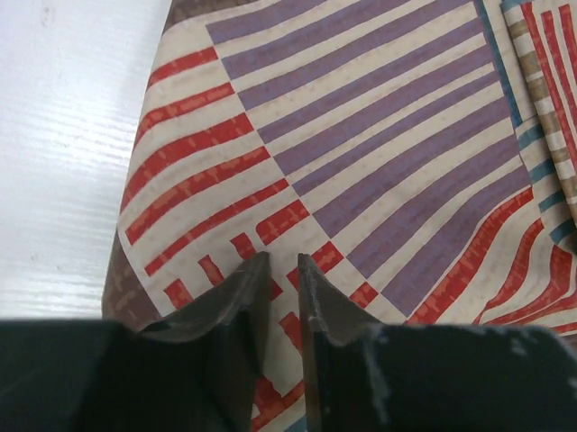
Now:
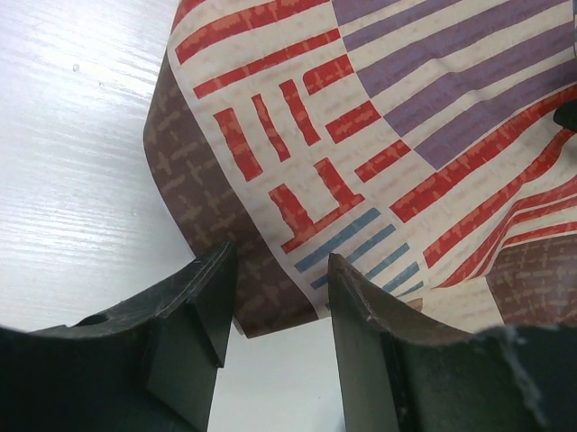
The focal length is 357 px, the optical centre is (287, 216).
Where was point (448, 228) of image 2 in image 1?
hidden
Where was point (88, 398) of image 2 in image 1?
on the gripper
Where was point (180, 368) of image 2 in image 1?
on the gripper
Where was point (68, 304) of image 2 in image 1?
out of view
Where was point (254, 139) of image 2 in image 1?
hidden
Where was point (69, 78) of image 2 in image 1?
[26, 270]
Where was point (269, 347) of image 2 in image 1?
out of view
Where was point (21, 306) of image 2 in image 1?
out of view
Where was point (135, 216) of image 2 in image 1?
hidden
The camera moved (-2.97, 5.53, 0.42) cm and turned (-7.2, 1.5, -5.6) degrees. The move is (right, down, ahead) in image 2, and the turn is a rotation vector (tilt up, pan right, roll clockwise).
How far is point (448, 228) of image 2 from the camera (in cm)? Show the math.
Same point in image 1: hidden, so can't triangulate
Estimated depth ≈ 18.8 cm
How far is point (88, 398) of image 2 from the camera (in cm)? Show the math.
Same point in image 1: it moves with the camera, so can't triangulate
Estimated depth ≈ 5.3 cm
